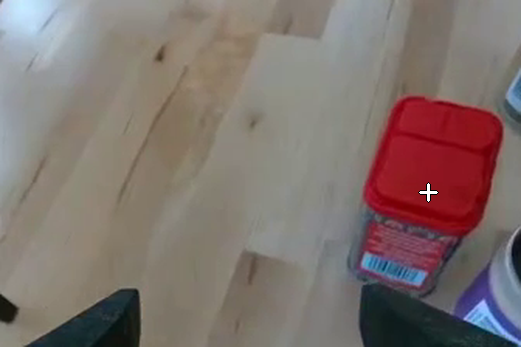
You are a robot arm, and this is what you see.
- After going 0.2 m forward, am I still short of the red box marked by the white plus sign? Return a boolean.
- false
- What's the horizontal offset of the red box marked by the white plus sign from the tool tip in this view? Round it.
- right: 0.08 m
